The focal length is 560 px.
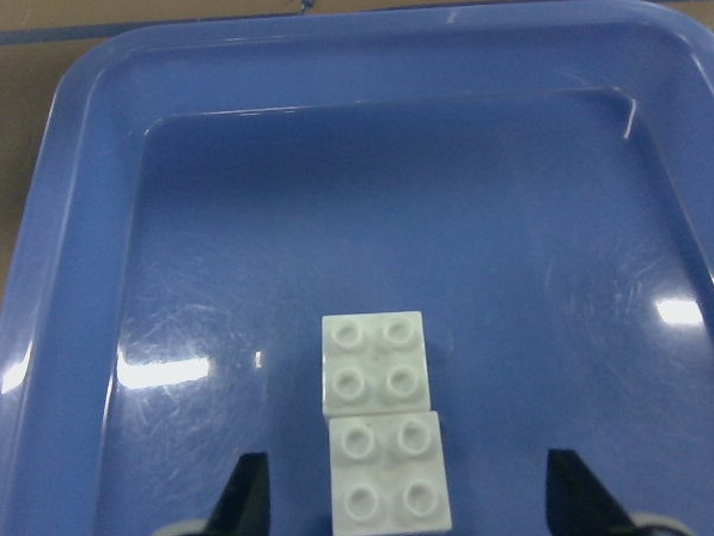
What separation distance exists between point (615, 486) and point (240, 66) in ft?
0.690

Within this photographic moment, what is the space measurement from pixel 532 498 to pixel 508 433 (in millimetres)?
20

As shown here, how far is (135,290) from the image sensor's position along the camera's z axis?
207mm

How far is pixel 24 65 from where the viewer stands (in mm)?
270

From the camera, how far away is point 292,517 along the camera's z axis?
16.8cm

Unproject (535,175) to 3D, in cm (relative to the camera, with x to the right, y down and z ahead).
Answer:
(7.4, -3.8, 23.0)

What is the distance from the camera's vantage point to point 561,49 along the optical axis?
24.0cm

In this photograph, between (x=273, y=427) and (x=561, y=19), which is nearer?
(x=273, y=427)

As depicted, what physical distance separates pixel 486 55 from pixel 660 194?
9.3 cm

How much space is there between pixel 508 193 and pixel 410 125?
5.4cm

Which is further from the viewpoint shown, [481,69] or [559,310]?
[481,69]

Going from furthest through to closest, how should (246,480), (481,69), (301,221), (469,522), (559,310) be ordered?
(481,69) → (301,221) → (559,310) → (469,522) → (246,480)

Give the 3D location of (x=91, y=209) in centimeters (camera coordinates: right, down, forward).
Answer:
(-9.5, -2.1, 20.1)

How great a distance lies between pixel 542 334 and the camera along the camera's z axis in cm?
19.5

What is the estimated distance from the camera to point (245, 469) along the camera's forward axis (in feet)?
0.460

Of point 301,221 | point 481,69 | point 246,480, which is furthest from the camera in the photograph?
point 481,69

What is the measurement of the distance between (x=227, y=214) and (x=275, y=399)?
7.9 cm

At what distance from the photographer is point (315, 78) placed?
0.793 feet

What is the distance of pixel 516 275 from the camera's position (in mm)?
207

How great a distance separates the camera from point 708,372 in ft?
0.613

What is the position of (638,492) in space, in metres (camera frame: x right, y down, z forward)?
(0.086, 0.069, 0.169)

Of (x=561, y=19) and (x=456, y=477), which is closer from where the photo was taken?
(x=456, y=477)
